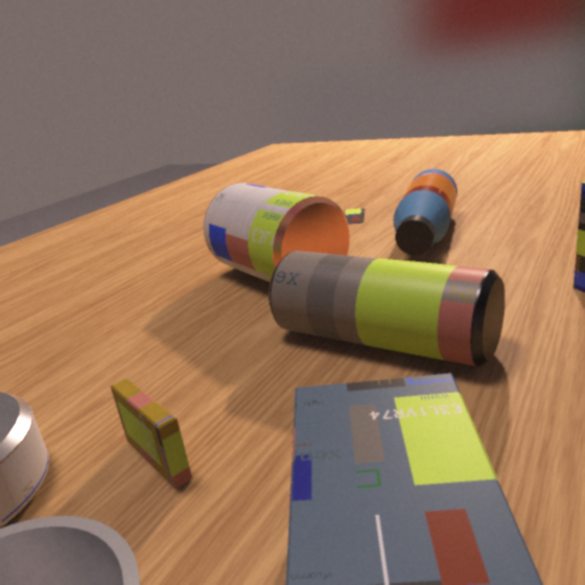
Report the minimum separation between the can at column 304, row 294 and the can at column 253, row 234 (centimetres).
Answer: 1.8 centimeters
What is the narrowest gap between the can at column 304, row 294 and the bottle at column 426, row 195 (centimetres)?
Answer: 9.3 centimeters
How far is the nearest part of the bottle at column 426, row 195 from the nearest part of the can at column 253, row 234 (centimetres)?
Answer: 3.9 centimeters
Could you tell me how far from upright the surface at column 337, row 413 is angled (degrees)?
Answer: 90 degrees
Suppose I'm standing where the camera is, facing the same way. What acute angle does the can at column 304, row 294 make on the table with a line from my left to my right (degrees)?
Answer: 33 degrees
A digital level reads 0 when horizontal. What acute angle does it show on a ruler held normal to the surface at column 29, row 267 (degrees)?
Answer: 90 degrees
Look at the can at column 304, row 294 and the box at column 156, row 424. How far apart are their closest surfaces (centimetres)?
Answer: 10.5 centimeters
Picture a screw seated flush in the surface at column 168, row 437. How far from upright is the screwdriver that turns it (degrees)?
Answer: 90 degrees
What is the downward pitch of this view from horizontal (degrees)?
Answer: 23 degrees
